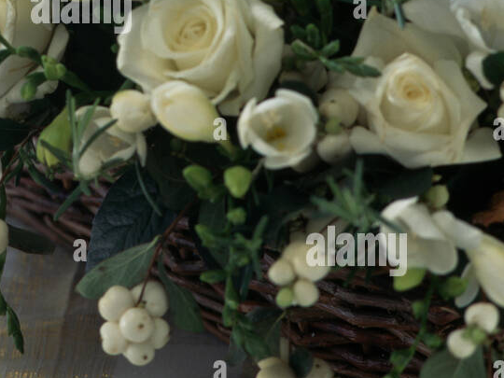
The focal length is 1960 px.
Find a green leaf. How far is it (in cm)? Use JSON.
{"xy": [125, 217], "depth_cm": 77.8}
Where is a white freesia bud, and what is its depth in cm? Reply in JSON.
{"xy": [280, 128], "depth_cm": 72.1}
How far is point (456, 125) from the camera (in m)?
0.714
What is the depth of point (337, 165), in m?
0.727
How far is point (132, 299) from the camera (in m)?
0.753
